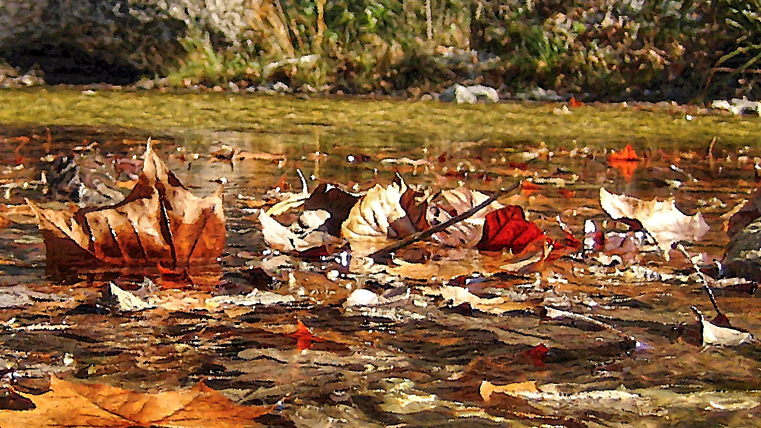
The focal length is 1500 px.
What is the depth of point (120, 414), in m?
0.83
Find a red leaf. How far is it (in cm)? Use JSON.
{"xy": [509, 230], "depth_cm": 120.6}
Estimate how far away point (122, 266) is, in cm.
111.3
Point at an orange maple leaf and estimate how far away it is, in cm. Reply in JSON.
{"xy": [120, 412], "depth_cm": 83.1}
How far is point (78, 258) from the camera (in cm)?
111.0
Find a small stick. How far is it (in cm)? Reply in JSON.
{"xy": [442, 225], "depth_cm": 111.4}
